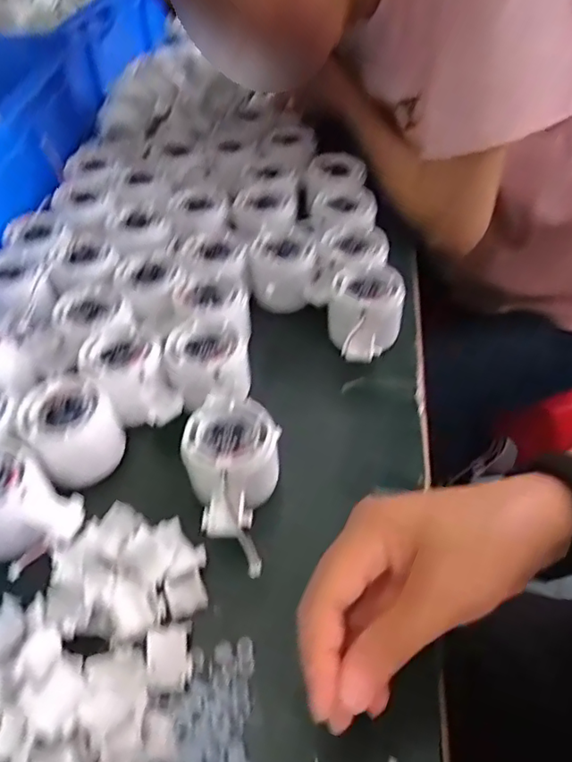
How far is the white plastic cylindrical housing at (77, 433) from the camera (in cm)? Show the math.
Opposite edges: (41, 384), (107, 478)
Physical span: about 7.8 cm
Apparent span = sqrt((107 - 41)^2 + (478 - 384)^2) = 115 px
Focal length: about 560 px
Depth = focal length * physical span / apparent span = 560 * 7.8 / 115 = 38.0 cm
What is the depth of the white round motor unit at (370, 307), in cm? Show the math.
Opposite edges: (367, 266), (367, 363)
Physical span: about 7.8 cm
Apparent span = 363 - 266 = 97 px
Depth = focal length * physical span / apparent span = 560 * 7.8 / 97 = 45.0 cm
